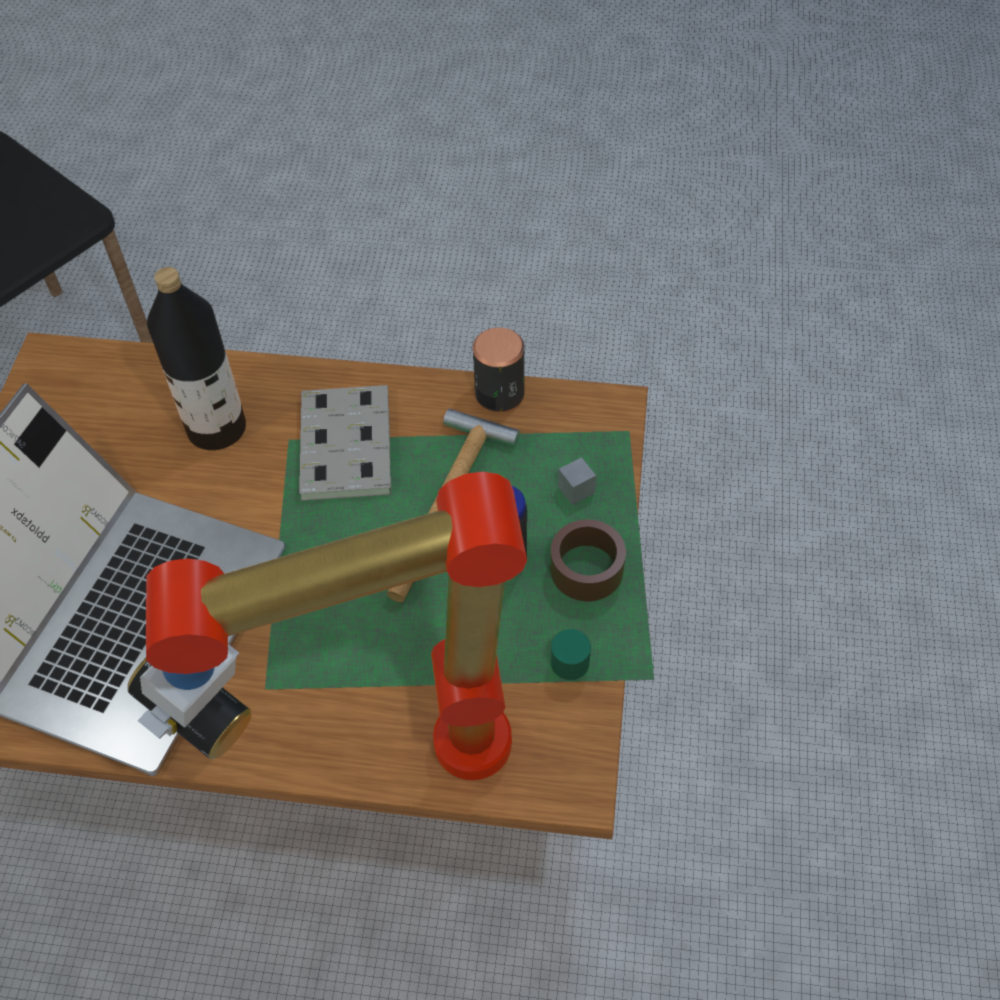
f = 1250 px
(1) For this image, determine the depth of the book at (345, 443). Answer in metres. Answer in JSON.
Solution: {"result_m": 1.79}
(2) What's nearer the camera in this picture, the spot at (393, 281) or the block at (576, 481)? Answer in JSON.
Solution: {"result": "block at (576, 481)"}
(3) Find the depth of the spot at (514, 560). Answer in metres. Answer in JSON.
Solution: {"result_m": 1.12}
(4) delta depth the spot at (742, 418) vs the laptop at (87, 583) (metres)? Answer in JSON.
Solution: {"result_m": 1.02}
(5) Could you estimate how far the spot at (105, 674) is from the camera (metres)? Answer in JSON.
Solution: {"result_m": 1.59}
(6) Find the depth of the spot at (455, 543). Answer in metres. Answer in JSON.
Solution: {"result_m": 1.11}
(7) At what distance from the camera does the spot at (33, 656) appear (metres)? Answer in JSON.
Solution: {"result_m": 1.61}
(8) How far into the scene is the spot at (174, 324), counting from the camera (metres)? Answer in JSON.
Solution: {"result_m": 1.60}
